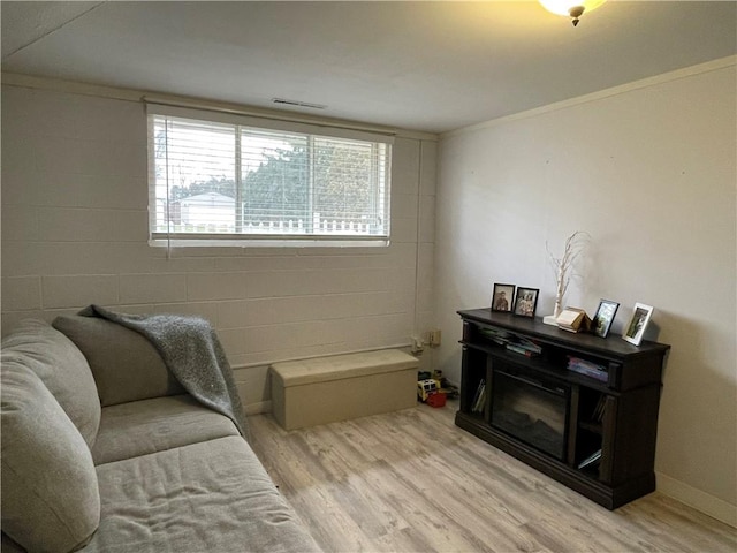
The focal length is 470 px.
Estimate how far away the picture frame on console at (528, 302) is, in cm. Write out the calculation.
Opposite edges: (529, 287), (524, 317)
Physical size ≈ 20.2 cm
Size in the image = √((529 − 524)² + (317 − 287)²) = 30 px
Distance = focal length × physical size ÷ size in the image = 470 × 20.2 ÷ 30 = 316.5 cm
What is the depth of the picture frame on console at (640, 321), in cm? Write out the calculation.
Opposite edges: (645, 304), (630, 344)
Physical size ≈ 22.6 cm
Size in the image = √((645 − 630)² + (344 − 304)²) = 43 px
Distance = focal length × physical size ÷ size in the image = 470 × 22.6 ÷ 43 = 247.0 cm
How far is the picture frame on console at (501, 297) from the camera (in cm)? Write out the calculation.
Opposite edges: (504, 283), (501, 312)
Physical size ≈ 20.8 cm
Size in the image = √((504 − 501)² + (312 − 283)²) = 29 px
Distance = focal length × physical size ÷ size in the image = 470 × 20.8 ÷ 29 = 337.1 cm
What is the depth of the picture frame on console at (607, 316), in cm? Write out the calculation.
Opposite edges: (610, 300), (597, 335)
Physical size ≈ 21.0 cm
Size in the image = √((610 − 597)² + (335 − 300)²) = 37 px
Distance = focal length × physical size ÷ size in the image = 470 × 21.0 ÷ 37 = 266.8 cm
